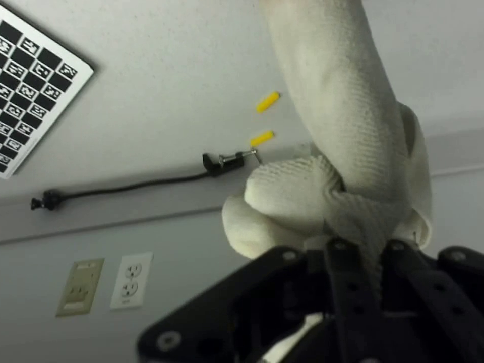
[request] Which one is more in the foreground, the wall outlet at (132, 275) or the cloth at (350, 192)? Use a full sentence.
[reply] Measured from the camera, the closer of the wall outlet at (132, 275) and the cloth at (350, 192) is the cloth.
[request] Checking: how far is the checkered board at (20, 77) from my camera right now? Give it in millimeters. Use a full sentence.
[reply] Measured from the camera, the checkered board at (20, 77) is 637 mm away.
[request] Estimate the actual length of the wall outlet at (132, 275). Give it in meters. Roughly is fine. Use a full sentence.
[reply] Taking its longest dimension, the wall outlet at (132, 275) measures about 0.11 m.
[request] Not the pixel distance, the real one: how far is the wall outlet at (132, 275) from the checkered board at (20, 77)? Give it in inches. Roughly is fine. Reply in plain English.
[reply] Straight-line distance, the wall outlet at (132, 275) to the checkered board at (20, 77): 16 in.
